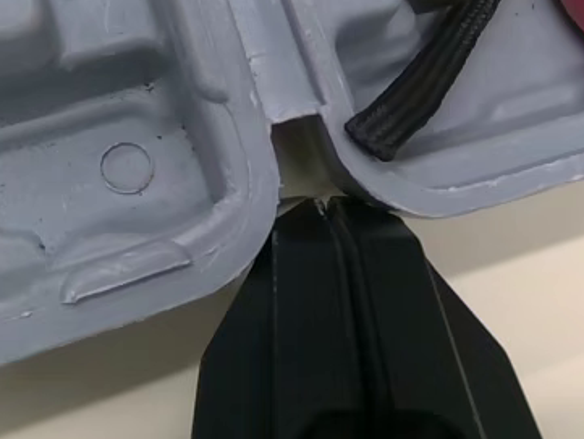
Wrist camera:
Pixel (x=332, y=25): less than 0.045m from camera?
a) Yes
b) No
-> b) No
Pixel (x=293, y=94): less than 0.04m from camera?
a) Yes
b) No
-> b) No
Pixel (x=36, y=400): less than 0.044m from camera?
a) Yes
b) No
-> b) No
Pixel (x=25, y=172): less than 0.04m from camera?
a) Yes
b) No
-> b) No
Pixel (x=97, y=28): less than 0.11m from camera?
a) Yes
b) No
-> a) Yes
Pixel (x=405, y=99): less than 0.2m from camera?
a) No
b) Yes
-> b) Yes
